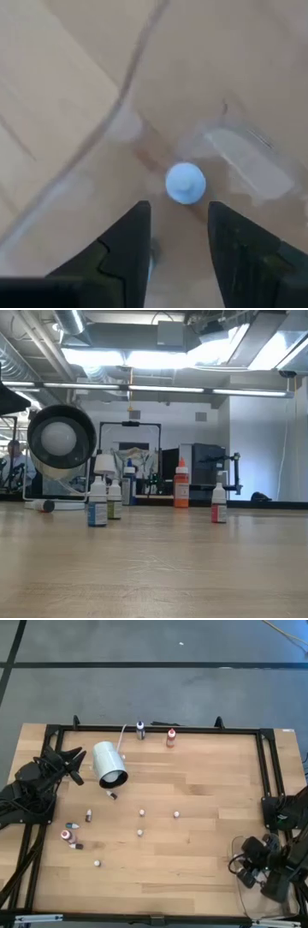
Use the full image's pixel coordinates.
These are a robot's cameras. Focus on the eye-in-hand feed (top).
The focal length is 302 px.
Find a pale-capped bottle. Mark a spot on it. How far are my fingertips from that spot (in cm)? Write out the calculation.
Where the fingertips would meet: pixel (184, 217), depth ≈ 10.9 cm
Pale-capped bottle: pixel (185, 182), depth ≈ 16.2 cm
Ahead = object depth - fingertip depth = 16.2 - 10.9 = 5.3 cm
Right of the fingertips ≈ 0.6 cm
Down from the fingertips ≈ -1.0 cm
Total distance = √(ahead² + right² + down²) = √(5.3² + 0.6² + (-1.0)²) = 5.4 cm
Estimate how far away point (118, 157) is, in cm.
17.5
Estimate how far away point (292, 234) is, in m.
0.158
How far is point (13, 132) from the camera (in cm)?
18.6
